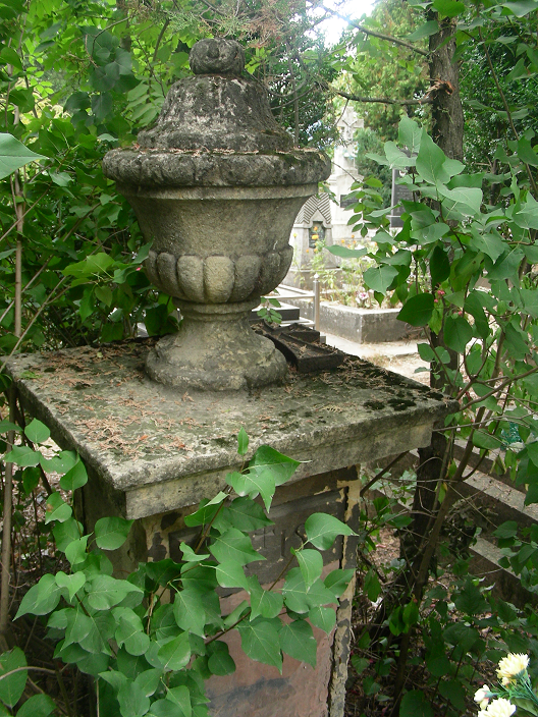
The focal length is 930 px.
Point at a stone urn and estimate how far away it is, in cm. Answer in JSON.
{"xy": [216, 217], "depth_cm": 159.5}
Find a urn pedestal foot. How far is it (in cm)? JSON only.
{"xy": [215, 351], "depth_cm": 172.5}
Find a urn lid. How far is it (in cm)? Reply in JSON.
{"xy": [215, 132], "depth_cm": 159.1}
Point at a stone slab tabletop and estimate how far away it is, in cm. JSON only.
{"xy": [209, 424], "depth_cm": 156.7}
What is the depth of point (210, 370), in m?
1.704
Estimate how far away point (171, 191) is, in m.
1.562
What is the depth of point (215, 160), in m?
1.509
